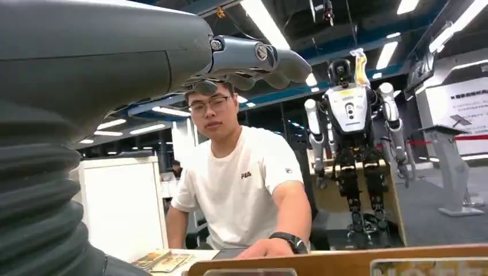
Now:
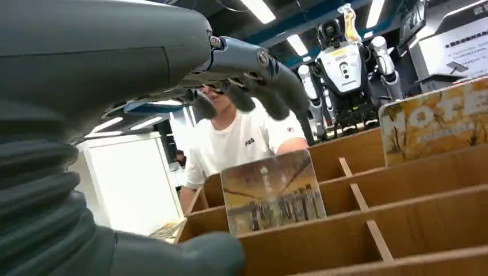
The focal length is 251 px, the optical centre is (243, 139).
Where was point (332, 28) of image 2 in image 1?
[342, 68]
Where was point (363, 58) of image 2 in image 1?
[370, 102]
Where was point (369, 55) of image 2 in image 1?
[376, 99]
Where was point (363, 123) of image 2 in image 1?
[362, 165]
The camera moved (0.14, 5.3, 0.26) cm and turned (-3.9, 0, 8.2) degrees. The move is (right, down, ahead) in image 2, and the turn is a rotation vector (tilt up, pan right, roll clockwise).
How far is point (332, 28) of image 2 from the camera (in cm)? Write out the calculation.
In image 1: (342, 68)
Lens distortion: small
Corrected for the turn = (342, 68) rotated by (3.9, 0, -8.2) degrees = (332, 35)
Shift in y = 35 − 28 = 7 px, too small to triangulate
Depth by eye ≈ 186.6 cm
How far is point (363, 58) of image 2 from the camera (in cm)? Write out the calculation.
In image 1: (370, 102)
Lens distortion: small
Corrected for the turn = (370, 102) rotated by (3.9, 0, -8.2) degrees = (364, 66)
Shift in y = 66 − 58 = 8 px, too small to triangulate
Depth by eye ≈ 177.2 cm
